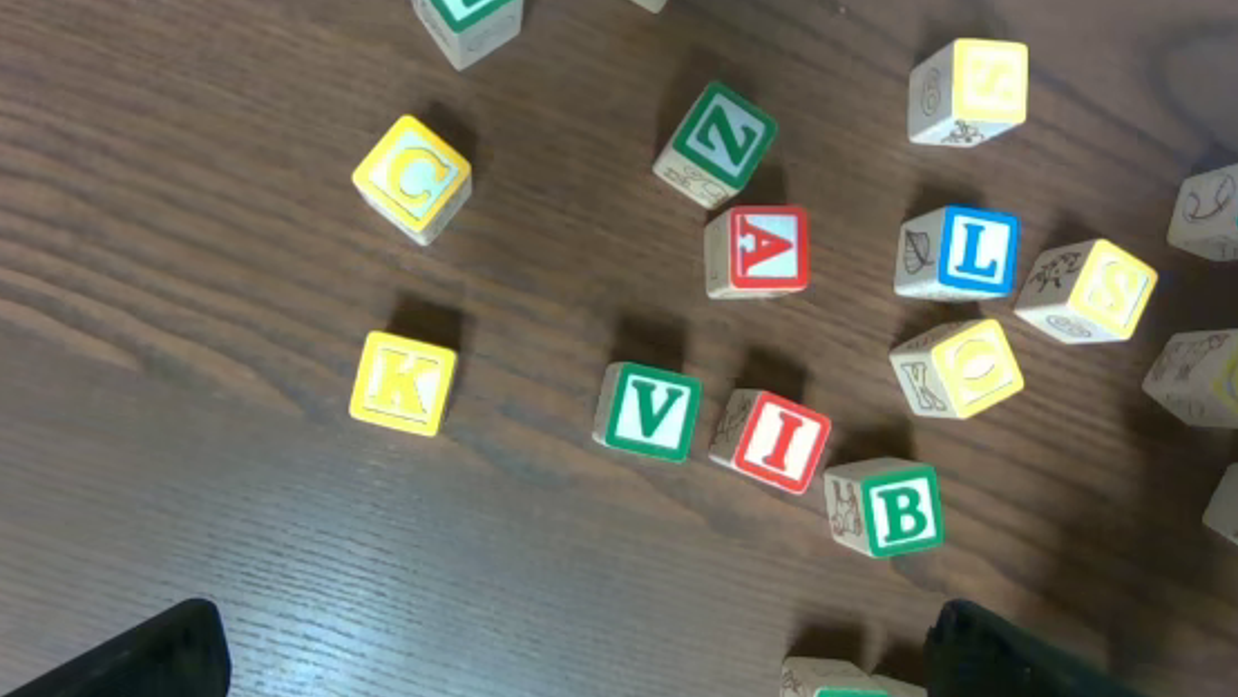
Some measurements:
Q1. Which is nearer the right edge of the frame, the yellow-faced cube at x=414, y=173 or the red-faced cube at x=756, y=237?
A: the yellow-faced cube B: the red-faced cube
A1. B

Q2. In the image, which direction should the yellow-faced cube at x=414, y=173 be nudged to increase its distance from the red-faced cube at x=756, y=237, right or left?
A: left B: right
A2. A

